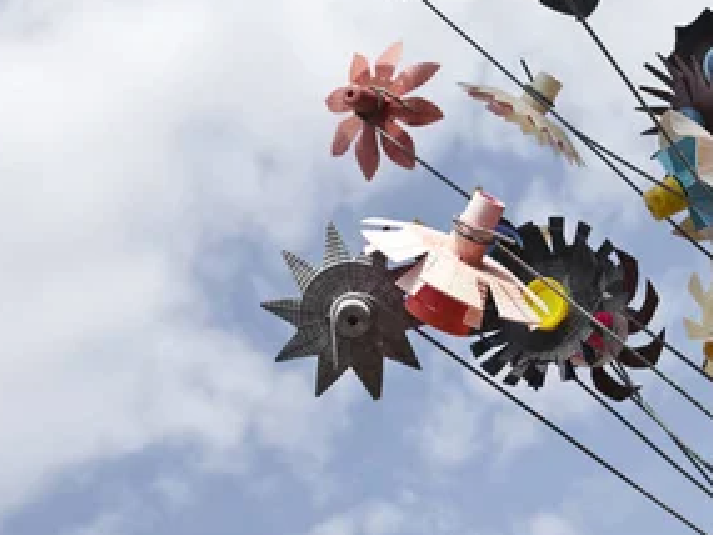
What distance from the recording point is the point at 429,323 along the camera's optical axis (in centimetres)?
330

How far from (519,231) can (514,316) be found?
682mm

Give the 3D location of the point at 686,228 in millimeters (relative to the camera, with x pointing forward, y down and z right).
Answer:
(3911, -101, 868)

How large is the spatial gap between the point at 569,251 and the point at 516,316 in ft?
2.40

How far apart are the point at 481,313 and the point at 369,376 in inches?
13.0

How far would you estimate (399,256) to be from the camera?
3.31 meters

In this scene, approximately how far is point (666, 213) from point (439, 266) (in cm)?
87

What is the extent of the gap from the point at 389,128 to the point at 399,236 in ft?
1.94

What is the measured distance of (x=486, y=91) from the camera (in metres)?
3.96

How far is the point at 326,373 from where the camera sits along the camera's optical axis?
11.2 ft

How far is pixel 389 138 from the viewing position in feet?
12.7

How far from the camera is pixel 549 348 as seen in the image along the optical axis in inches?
146

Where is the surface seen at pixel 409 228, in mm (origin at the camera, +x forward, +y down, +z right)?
(3390, -88, 119)

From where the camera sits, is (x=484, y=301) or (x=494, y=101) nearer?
(x=484, y=301)

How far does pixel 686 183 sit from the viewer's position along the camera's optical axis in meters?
3.85

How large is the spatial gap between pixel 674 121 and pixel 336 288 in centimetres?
97

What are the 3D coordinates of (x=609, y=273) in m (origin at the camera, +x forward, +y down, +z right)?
(4.01, 0.02, 0.68)

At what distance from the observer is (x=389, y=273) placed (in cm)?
341

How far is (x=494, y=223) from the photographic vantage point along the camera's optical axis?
11.1 ft
